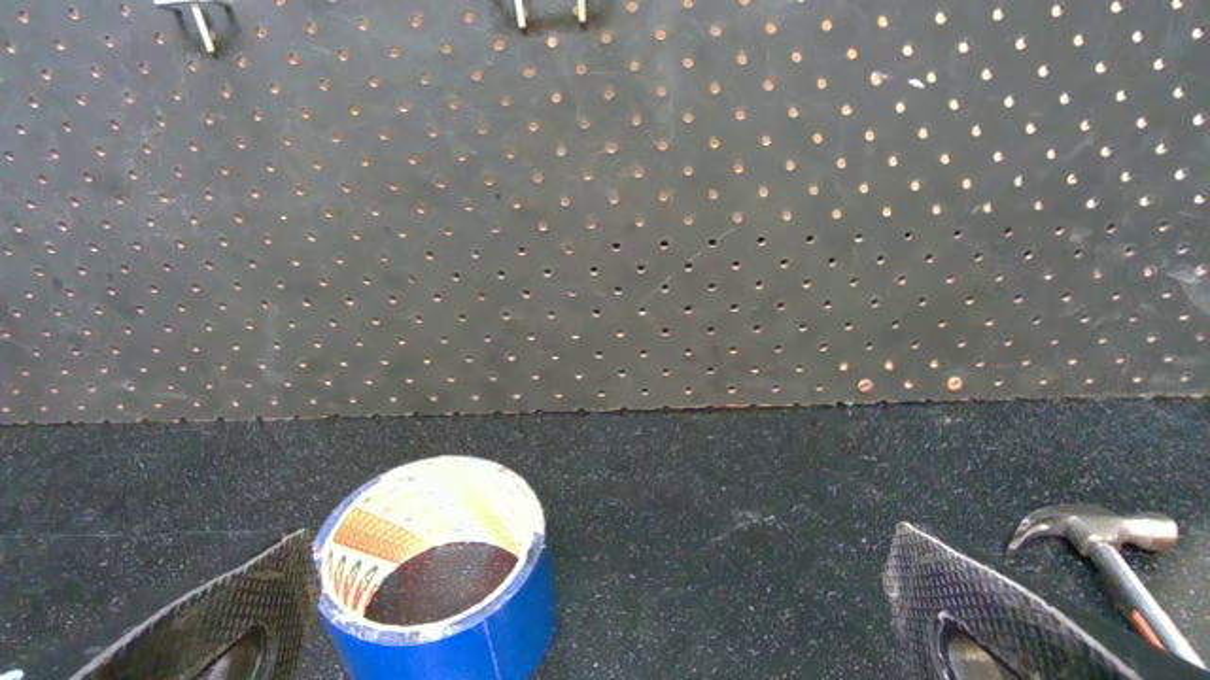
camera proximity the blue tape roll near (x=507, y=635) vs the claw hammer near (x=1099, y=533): The blue tape roll.
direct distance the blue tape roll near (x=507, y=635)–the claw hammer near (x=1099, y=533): 0.250m.
